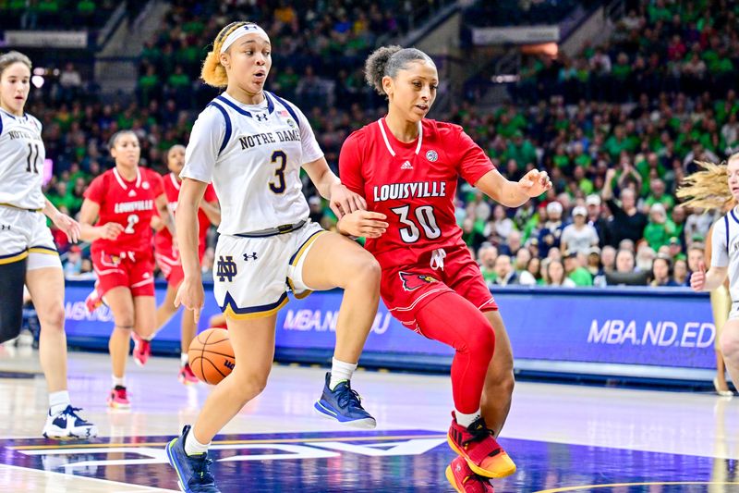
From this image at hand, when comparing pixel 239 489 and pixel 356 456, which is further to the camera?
pixel 356 456

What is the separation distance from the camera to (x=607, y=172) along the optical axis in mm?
35312

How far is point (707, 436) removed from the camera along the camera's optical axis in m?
17.8

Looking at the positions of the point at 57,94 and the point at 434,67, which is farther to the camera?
the point at 57,94

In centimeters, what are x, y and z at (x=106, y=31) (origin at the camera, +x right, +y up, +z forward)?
(-748, 610, 6587)

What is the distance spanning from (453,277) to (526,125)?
1376 inches

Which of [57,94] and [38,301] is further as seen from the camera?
[57,94]

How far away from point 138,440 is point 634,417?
592 centimetres

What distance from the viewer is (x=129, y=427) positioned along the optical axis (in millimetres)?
17547

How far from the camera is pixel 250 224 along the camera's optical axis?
1173 cm

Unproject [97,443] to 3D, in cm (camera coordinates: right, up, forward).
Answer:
(-183, -133, 1559)

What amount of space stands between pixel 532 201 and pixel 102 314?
24.5 feet

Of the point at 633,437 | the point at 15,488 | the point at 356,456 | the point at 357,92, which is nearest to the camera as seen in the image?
the point at 15,488

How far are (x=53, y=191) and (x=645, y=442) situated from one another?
34.8 meters

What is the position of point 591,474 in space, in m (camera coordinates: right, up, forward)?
(1.30, -1.33, 13.52)

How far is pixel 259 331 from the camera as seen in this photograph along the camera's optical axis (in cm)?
1163

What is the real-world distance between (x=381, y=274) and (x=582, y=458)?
159 inches

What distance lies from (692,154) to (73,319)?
34.5ft

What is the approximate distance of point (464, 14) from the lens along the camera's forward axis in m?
58.5

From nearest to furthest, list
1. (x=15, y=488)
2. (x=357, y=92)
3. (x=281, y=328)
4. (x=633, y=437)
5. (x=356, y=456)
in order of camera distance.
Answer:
(x=15, y=488) < (x=356, y=456) < (x=633, y=437) < (x=281, y=328) < (x=357, y=92)

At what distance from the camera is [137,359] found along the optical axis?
76.6 feet

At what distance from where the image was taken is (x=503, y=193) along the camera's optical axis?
1203 cm

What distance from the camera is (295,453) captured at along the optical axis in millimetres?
15008
